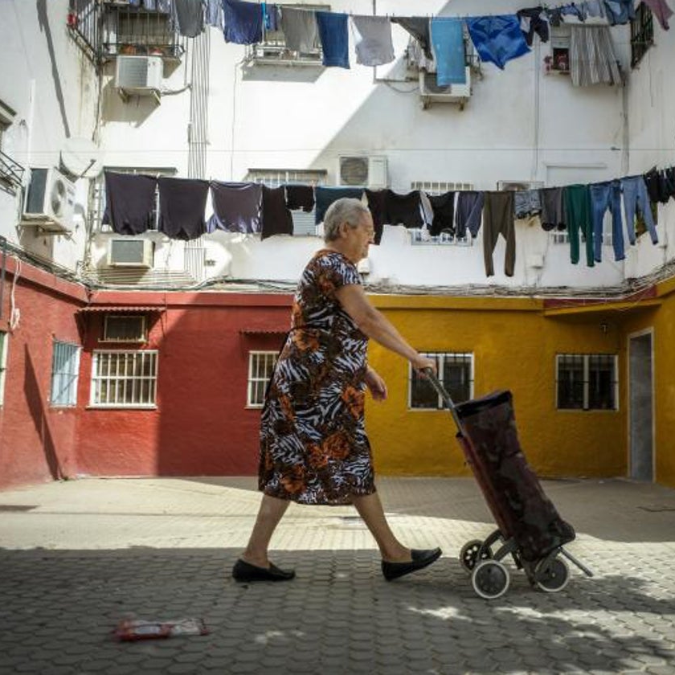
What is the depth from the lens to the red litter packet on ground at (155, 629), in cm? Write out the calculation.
Edges: (114, 632), (207, 627)
Physical size parallel to the image plane ≈ 35.2 cm
Size in pixels = sqrt((207 - 114)^2 + (632 - 627)^2) = 93 px
Focal length ≈ 750 px
Distance from the camera = focal length * physical size / size in pixels = 750 * 35.2 / 93 = 283.9 cm
